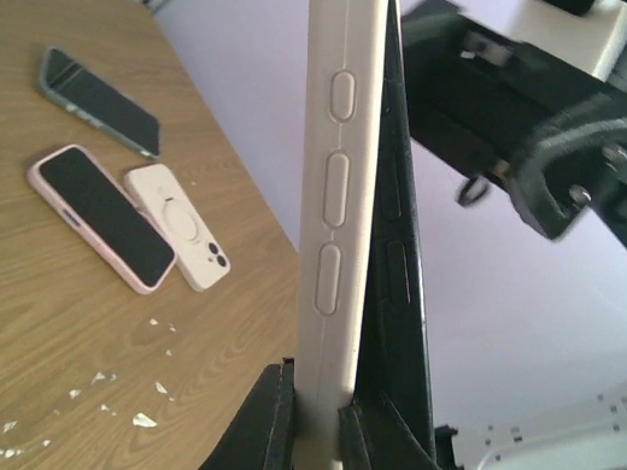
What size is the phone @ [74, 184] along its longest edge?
15.0 cm

